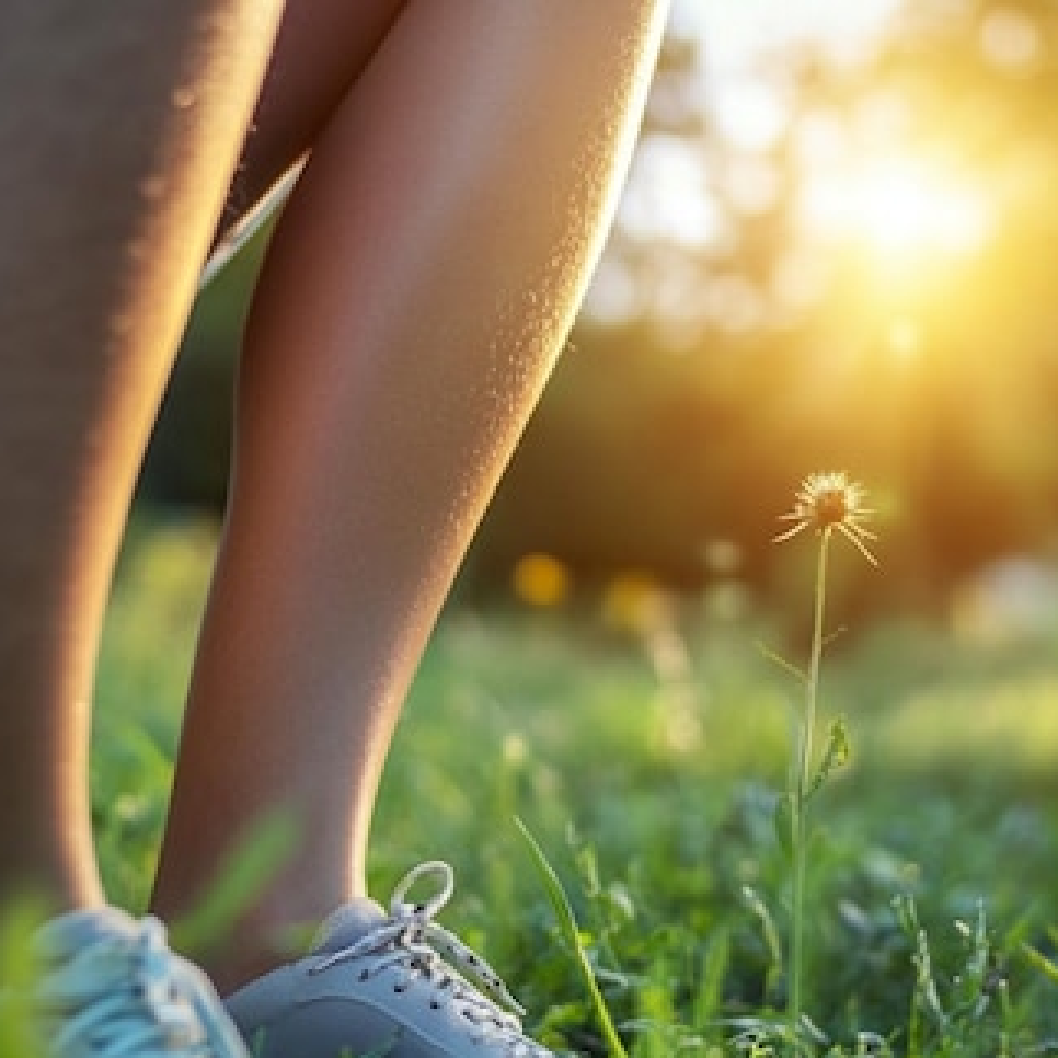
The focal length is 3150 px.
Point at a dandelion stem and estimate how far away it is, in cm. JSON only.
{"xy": [803, 809], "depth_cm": 145.3}
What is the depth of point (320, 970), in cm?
142.2
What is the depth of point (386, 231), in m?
1.453
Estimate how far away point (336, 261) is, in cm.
146.3
